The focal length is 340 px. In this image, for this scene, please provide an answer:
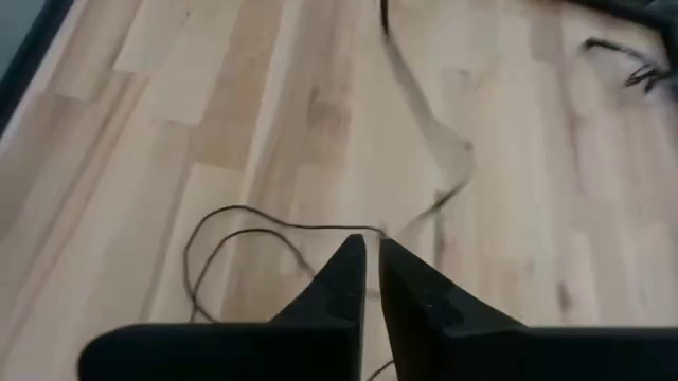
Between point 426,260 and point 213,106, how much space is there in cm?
23.7

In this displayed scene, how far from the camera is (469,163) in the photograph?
1.153 feet

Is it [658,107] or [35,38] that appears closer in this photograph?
[35,38]

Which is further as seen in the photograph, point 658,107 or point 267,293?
point 658,107

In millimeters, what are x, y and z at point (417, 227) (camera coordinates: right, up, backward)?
(71, -32, -315)

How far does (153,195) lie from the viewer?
0.27 meters

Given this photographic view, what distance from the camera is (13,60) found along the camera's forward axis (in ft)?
0.93

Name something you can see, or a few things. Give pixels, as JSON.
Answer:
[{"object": "strand", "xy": [306, 227]}]

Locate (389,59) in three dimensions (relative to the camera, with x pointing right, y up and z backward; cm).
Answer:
(5.3, 14.4, -37.3)

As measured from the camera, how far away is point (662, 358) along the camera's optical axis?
3.6cm

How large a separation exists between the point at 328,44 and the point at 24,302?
0.33 metres

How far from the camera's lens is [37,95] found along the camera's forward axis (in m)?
0.28

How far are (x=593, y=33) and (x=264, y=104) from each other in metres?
0.47

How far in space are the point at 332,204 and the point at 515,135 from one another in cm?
22.6

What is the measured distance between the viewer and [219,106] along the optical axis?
1.021ft

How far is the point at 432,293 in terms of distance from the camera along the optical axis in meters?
0.07

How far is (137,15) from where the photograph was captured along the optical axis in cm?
32.3

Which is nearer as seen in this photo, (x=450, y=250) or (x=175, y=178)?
(x=175, y=178)
